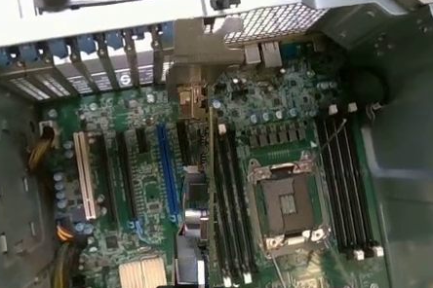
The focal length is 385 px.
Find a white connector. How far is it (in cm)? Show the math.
Pixel: (83, 176)
Edges: (78, 133), (93, 219)
Size in pixels = √((93 − 78)² + (219 − 133)²) = 87 px
True size ≈ 8.5 cm
Distance = focal length × true size ÷ size in pixels = 385 × 8.5 ÷ 87 = 37.6 cm
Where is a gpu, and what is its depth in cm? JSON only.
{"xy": [187, 266], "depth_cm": 12.9}
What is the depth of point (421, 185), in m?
0.323
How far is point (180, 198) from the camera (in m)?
0.382
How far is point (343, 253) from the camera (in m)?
0.388
